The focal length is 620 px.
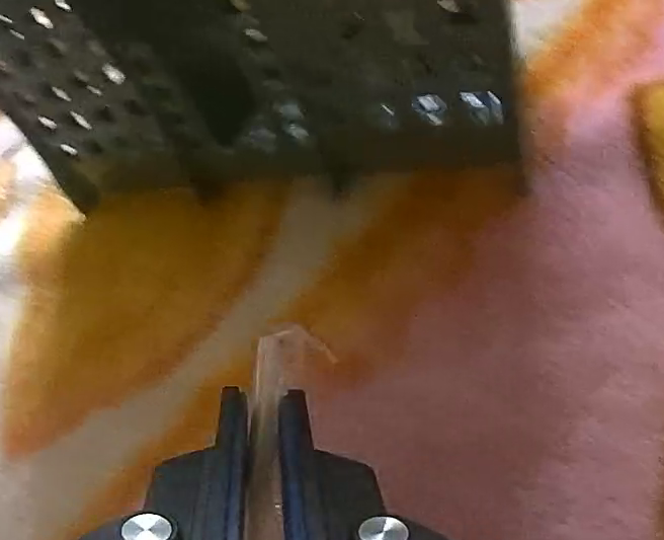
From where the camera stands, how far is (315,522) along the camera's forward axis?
0.082 m

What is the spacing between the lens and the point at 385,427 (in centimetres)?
14.8

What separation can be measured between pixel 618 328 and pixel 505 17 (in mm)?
79

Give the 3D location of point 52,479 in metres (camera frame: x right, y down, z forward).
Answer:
(-0.083, 0.064, 0.167)

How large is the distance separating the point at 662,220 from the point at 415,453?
0.091m

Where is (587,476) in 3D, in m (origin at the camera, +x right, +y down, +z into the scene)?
(0.058, 0.046, 0.125)

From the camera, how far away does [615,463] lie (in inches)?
4.92

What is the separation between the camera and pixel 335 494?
90 mm

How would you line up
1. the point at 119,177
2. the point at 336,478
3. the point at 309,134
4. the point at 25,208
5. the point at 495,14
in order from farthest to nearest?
the point at 25,208 > the point at 119,177 > the point at 309,134 > the point at 495,14 > the point at 336,478

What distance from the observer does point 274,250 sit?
19.1 centimetres

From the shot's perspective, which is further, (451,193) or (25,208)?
(25,208)

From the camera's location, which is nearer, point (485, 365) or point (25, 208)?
point (485, 365)

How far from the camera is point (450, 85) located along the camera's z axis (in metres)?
0.158

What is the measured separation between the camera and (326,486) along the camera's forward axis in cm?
9.2

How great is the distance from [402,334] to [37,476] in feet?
0.386

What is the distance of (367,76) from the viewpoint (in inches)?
6.33

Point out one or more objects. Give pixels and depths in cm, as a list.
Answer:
- blanket [570,352]: 14.4 cm

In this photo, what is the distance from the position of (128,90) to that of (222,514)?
0.142 m
